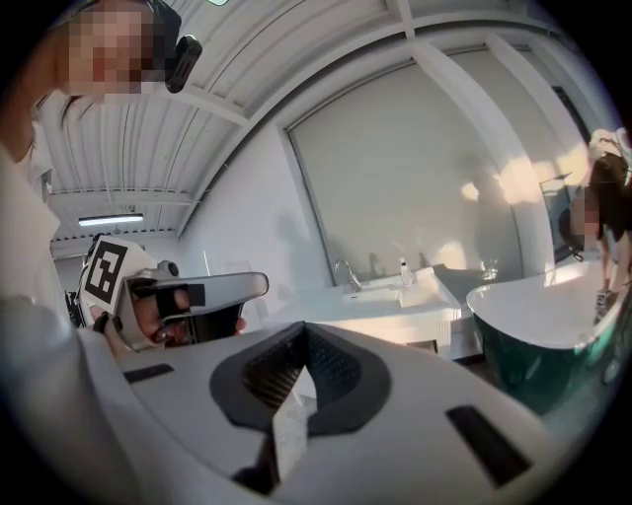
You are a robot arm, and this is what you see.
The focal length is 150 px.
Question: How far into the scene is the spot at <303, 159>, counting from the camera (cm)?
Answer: 129.9

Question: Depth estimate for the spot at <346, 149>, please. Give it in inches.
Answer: 42.7

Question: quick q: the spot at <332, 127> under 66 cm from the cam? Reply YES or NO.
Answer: NO

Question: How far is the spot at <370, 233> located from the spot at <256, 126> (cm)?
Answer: 177.4

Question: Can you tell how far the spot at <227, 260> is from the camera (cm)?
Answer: 187.5

